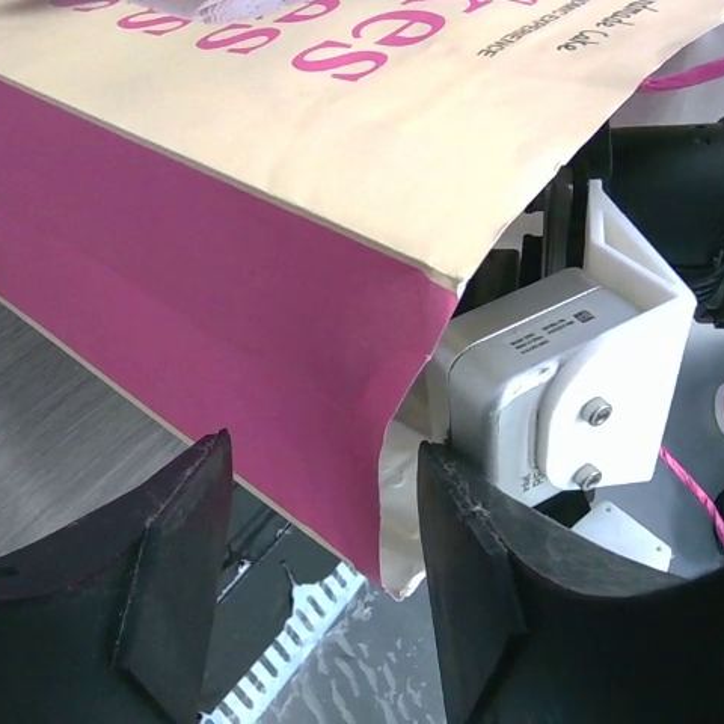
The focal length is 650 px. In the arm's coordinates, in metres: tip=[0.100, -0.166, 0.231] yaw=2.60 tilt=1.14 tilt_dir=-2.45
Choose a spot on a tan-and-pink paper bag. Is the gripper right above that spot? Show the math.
Tan-and-pink paper bag: pixel (228, 195)
Going straight down, the gripper lands at: (322, 444)
Error right in the image ≈ -0.033 m
Error up in the image ≈ 0.047 m
Image right, in the arm's axes = (cos(yaw), sin(yaw)) = (cos(2.60), sin(2.60)) = (-0.857, 0.516)
Image up, in the arm's axes = (-sin(yaw), cos(yaw)) = (-0.516, -0.857)
Move = error right × image right + error up × image up = -0.033 × (-0.857, 0.516) + 0.047 × (-0.516, -0.857) = (0.004, -0.057) m
Target = tip + move = (0.100, -0.166) + (0.004, -0.057) = (0.104, -0.223) m
Distance to move = √(0.004² + (-0.057)²) = 0.057 m
Lined up (within 0.02 m)? 0.057 ≥ 0.02, so no
